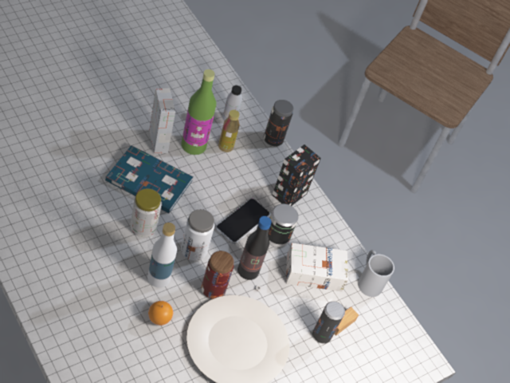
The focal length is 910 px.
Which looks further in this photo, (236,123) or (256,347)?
(236,123)

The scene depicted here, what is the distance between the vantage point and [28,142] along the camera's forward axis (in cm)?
256.7

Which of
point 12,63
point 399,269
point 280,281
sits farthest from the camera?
point 399,269

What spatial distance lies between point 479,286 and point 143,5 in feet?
5.850

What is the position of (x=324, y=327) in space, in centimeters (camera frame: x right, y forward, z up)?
(17.6, 229.1, -34.3)

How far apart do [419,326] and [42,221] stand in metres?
1.048

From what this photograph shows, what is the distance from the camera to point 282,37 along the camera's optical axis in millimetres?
4415

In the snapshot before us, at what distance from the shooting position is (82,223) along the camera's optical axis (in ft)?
7.992

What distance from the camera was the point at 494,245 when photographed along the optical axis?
3872 mm

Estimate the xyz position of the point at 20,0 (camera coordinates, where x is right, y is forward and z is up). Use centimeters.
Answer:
(-75.2, 290.8, 61.1)

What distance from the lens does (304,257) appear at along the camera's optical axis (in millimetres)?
2433

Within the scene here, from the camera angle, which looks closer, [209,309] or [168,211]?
[209,309]

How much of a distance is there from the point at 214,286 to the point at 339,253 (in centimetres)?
37.2

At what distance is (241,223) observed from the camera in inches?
99.49

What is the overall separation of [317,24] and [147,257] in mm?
2413

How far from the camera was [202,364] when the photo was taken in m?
2.238

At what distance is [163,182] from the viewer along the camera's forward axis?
2.551 meters
